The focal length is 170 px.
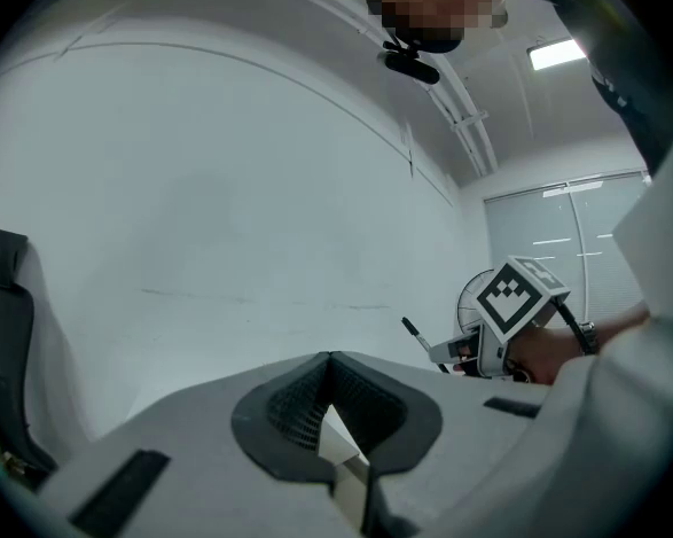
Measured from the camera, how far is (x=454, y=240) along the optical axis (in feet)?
5.59

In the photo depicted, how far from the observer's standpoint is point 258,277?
1.791 feet

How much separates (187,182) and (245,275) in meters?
0.37

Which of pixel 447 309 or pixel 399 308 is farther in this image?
pixel 447 309

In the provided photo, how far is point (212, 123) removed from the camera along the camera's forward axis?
44.2 centimetres

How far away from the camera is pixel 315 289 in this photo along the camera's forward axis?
67.1 cm

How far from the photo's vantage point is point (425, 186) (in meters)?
1.38

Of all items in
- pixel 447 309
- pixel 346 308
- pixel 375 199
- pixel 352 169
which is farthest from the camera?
pixel 447 309

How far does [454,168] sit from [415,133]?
1214 millimetres

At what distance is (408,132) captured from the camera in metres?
1.31

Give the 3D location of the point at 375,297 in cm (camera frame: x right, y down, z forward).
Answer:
(19.9, 14.6, 86.7)

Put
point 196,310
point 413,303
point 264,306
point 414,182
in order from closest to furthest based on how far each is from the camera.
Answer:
point 196,310, point 264,306, point 413,303, point 414,182

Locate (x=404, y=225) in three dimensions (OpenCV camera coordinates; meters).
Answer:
(0.443, -0.283, 1.078)

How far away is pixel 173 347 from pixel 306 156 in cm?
87.8

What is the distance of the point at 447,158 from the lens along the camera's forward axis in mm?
2074

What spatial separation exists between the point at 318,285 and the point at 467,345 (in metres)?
0.55

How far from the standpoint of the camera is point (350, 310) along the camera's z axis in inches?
30.20

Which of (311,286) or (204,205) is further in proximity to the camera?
(311,286)

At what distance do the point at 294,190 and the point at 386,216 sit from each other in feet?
1.88

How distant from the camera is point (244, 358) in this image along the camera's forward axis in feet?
1.62

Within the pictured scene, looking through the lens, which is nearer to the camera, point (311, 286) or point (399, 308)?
point (311, 286)

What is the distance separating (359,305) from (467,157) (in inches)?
115.33

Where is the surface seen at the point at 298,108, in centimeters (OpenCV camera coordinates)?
(-18.0, -81.1, 66.8)
